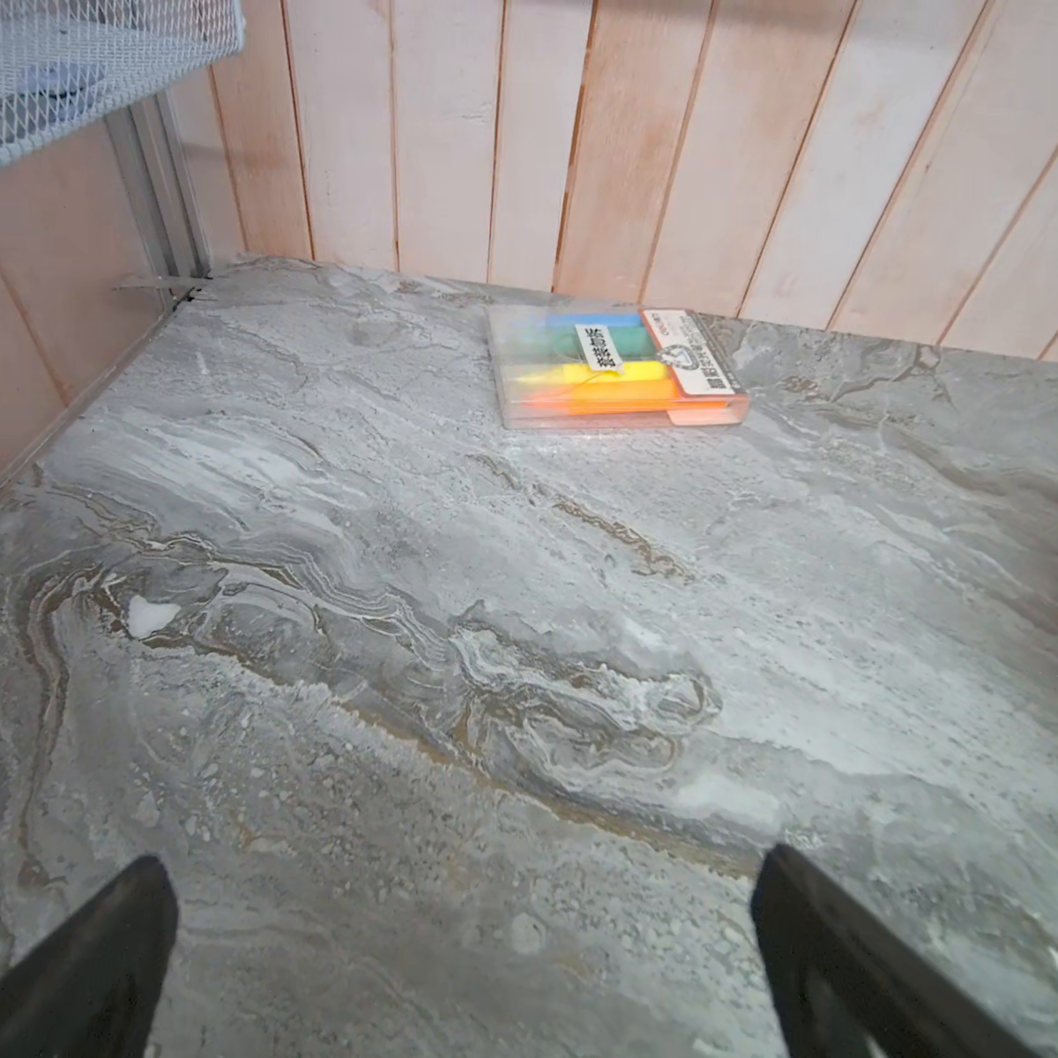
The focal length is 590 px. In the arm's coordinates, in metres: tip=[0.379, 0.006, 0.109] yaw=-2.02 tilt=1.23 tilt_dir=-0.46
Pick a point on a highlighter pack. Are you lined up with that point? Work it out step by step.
Highlighter pack: pixel (619, 365)
Where the gripper would land, going straight down: (453, 991)
Offset right in the image ≈ 0.088 m
Offset up in the image ≈ 0.268 m
Image right, in the arm's axes = (cos(yaw), sin(yaw)) = (cos(-2.02), sin(-2.02)) = (-0.434, -0.901)
Image up, in the arm's axes = (-sin(yaw), cos(yaw)) = (0.901, -0.434)
Move = offset right × image right + offset up × image up = 0.088 × (-0.434, -0.901) + 0.268 × (0.901, -0.434) = (0.203, -0.196) m
Target = tip + move = (0.379, 0.006) + (0.203, -0.196) = (0.582, -0.190) m
Length of the move = √(0.203² + (-0.196)²) = 0.282 m
Lined up (within 0.02 m)? 0.282 ≥ 0.02, so no
